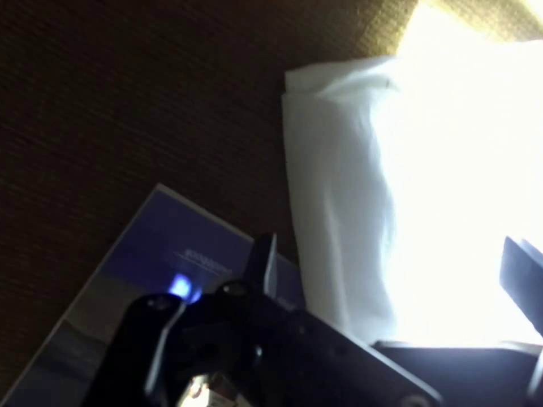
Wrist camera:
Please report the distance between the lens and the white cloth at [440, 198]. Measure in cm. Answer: Around 23.4 cm.
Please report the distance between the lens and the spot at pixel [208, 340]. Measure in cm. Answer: Around 11.5 cm.
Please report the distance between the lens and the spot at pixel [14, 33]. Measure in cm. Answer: Around 20.4 cm.
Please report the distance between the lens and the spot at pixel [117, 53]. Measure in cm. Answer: Around 21.2 cm.
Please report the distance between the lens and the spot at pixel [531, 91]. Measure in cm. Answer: Around 25.0 cm.
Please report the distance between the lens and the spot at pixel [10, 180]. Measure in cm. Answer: Around 21.8 cm.
